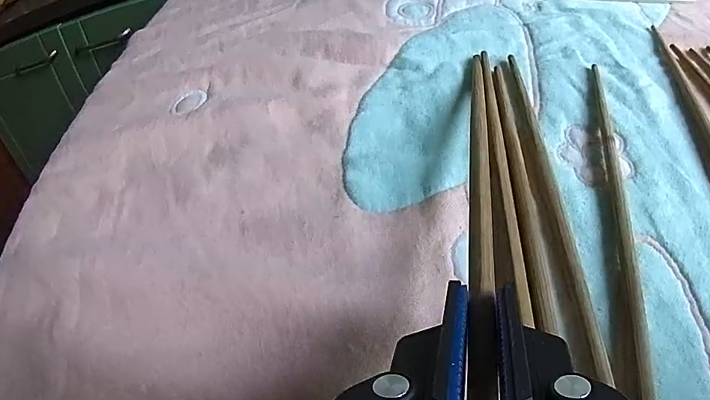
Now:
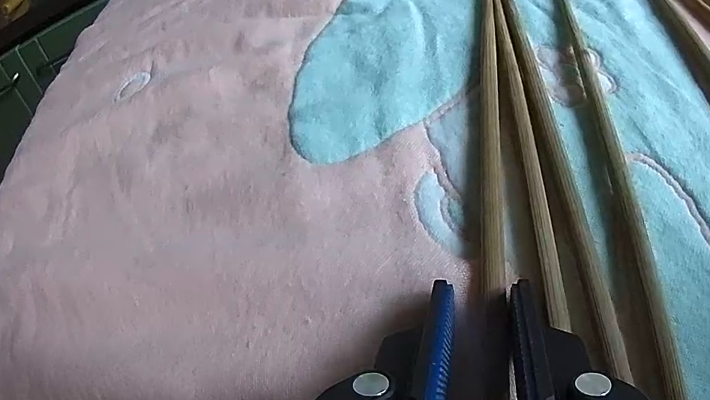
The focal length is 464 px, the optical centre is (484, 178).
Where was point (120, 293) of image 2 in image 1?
[171, 298]
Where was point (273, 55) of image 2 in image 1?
[329, 99]
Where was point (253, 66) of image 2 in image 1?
[310, 106]
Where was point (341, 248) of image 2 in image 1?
[385, 289]
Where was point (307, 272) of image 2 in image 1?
[353, 305]
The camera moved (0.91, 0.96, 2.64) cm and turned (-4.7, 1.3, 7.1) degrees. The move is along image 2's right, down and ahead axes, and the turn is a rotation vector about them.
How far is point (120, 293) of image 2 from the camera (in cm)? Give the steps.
Match in image 1: (171, 298)
Lens distortion: too large to triangulate
Estimated depth ≈ 12.6 cm
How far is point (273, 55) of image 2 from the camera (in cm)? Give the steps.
Match in image 1: (329, 99)
Lens distortion: too large to triangulate
Estimated depth ≈ 20.7 cm
